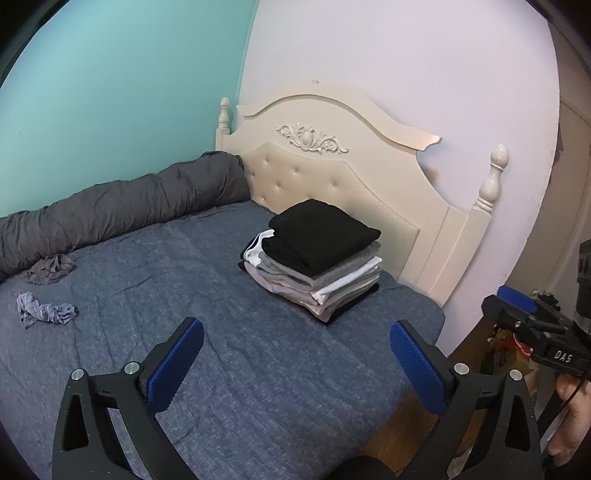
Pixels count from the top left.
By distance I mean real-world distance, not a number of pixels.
A straight line from the spot at pixel (382,203) to the spot at pixel (221,114) would be 113.5 centimetres long.
Of the spot at pixel (181,162) and the spot at pixel (184,306), the one in front from the camera's view is the spot at pixel (184,306).
The picture puts the spot at pixel (342,268) at a depth of 51.0 centimetres.
The spot at pixel (382,203) sits 71.6 centimetres from the camera.
The distance from the camera to the spot at pixel (383,200) is 71.5 centimetres.
The z-distance from the camera to the spot at pixel (446,245) is 60.9 centimetres.
Relative to the camera, the spot at pixel (221,114) sits at a depth of 118.6 centimetres.
Measured point to point, the spot at pixel (446,245) and the spot at pixel (181,162) are 131.1 centimetres apart.
